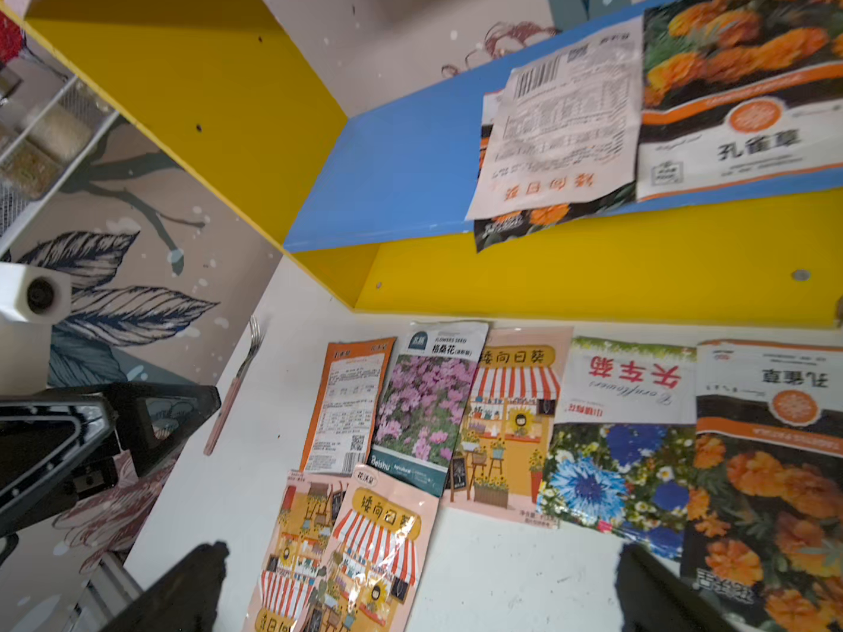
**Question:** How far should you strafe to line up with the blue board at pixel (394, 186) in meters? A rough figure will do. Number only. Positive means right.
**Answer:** -0.02

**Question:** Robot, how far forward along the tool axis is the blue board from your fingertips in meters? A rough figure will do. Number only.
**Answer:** 0.35

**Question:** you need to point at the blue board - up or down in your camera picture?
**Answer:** up

